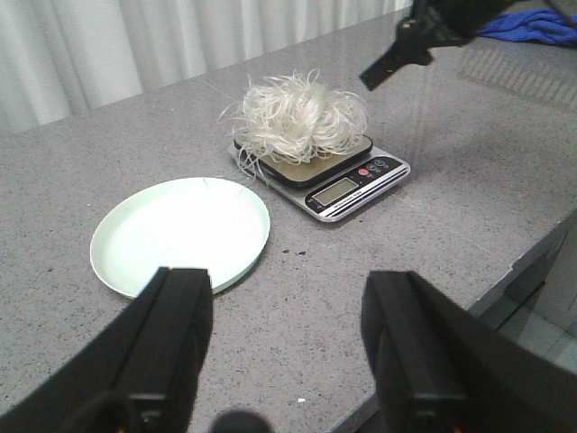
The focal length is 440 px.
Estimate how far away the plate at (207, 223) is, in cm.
44.7
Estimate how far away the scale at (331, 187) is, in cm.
54.2
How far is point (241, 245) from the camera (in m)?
0.454
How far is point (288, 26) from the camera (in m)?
0.939
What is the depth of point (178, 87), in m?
0.796
